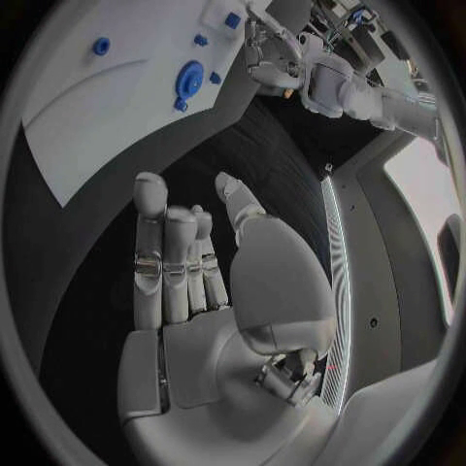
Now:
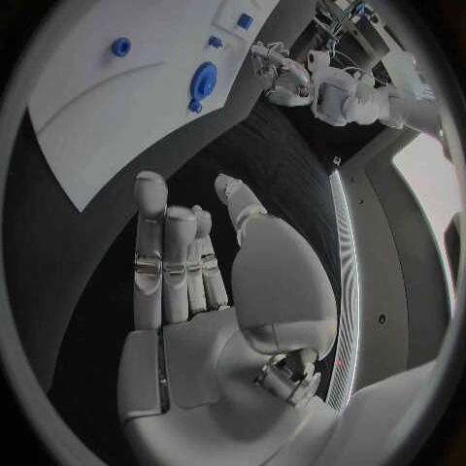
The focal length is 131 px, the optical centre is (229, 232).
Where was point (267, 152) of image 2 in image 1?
[259, 156]
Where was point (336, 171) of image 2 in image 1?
[328, 178]
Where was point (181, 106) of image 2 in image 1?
[166, 104]
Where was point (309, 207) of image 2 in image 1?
[299, 212]
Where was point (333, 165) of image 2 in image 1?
[325, 172]
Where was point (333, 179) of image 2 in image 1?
[325, 185]
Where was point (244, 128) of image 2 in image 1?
[235, 130]
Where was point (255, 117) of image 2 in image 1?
[247, 121]
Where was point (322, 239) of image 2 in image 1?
[312, 244]
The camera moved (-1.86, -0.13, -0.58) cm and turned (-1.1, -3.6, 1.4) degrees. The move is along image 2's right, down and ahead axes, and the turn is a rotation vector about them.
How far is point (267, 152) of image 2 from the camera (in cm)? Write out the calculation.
Match in image 1: (259, 156)
Lens distortion: too large to triangulate
Depth by eye ≈ 124.5 cm
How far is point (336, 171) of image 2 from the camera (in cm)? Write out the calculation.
Match in image 1: (328, 178)
Lens distortion: too large to triangulate
Depth by eye ≈ 212.9 cm
